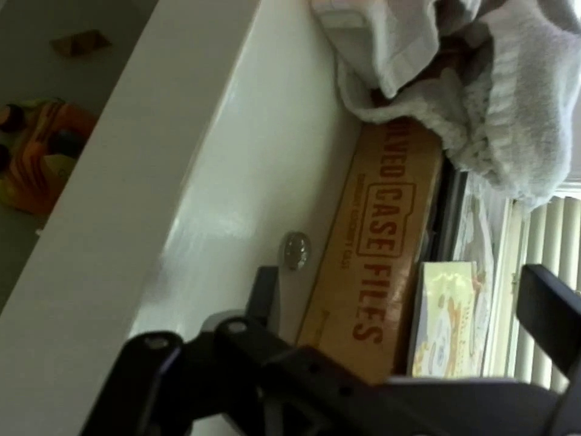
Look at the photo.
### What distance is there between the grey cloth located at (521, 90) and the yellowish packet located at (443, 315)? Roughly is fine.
Estimated: 13 centimetres.

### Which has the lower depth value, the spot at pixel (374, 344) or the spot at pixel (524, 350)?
Going with the spot at pixel (374, 344).

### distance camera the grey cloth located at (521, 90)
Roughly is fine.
Roughly 24 centimetres.

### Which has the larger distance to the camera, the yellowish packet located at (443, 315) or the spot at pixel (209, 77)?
The yellowish packet located at (443, 315) is further.

